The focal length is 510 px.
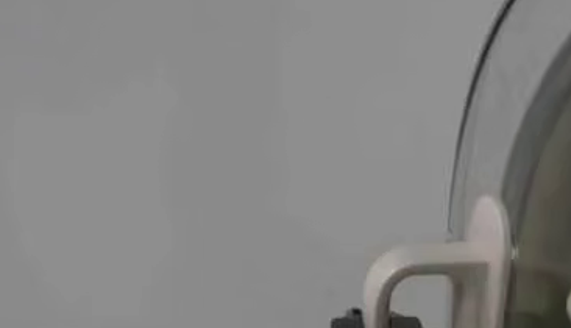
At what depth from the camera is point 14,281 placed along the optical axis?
55.2 centimetres

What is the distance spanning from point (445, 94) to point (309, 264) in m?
0.22

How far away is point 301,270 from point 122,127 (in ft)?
0.75

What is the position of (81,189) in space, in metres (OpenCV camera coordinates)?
(-0.202, 0.027, 0.538)

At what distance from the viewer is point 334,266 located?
52.4 centimetres

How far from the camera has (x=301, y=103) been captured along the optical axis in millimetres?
511

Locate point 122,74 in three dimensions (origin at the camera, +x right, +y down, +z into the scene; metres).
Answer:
(-0.156, -0.086, 0.523)

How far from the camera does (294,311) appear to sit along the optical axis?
0.53m

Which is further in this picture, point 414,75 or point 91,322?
point 91,322

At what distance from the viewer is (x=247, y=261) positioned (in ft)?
1.74

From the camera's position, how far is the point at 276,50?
0.51 meters

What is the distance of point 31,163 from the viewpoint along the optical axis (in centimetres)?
53.9

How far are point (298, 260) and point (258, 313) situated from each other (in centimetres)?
7.1

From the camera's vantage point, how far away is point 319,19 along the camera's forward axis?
50.1 cm

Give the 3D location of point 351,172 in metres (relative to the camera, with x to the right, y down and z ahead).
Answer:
(0.067, 0.009, 0.514)

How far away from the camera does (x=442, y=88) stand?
0.50m

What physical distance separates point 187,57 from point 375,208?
0.24 metres

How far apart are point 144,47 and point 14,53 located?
0.407 ft

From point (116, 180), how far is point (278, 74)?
7.63 inches
